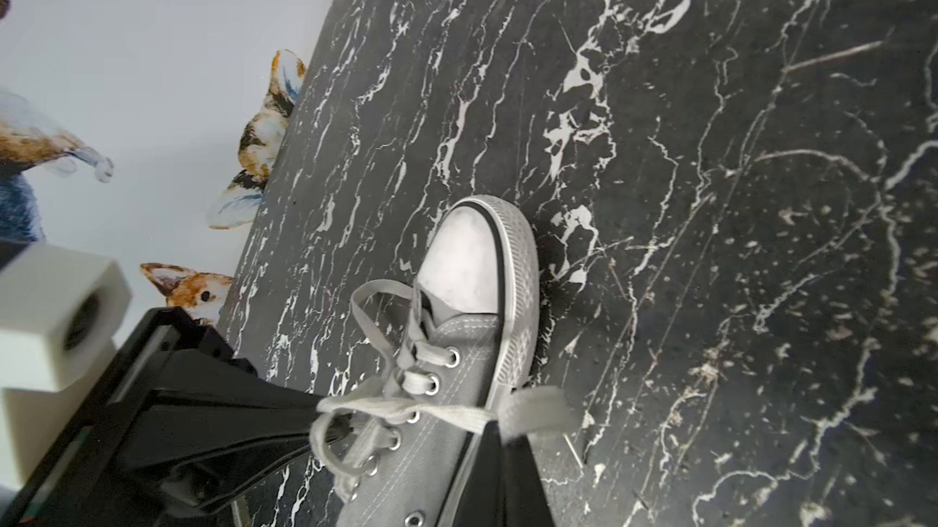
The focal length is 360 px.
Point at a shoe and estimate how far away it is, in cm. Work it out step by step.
Location: (442, 387)
Edge pixels: (320, 403), (532, 357)
Size in the image = √((532 - 320)² + (403 - 357)²) = 217 px
True size ≈ 10.7 cm
Depth = focal length × true size / size in the image = 360 × 10.7 / 217 = 17.8 cm
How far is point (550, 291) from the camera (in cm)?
20.4
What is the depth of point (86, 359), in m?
0.121
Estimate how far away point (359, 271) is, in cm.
33.3
